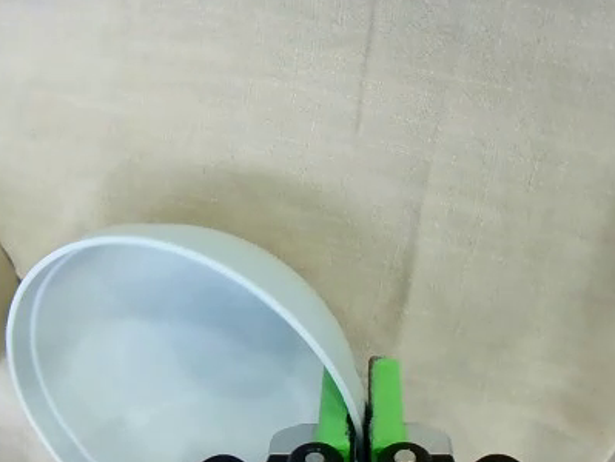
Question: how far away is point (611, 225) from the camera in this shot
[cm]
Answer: 15.1 cm

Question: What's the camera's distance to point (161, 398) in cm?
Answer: 18.0 cm

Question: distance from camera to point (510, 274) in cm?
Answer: 16.5 cm

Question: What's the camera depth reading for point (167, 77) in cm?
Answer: 16.9 cm

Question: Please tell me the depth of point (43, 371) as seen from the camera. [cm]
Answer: 16.6 cm

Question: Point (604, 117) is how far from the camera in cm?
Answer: 14.1 cm

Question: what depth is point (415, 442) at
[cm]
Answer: 11.4 cm

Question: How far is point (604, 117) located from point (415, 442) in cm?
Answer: 10.3 cm

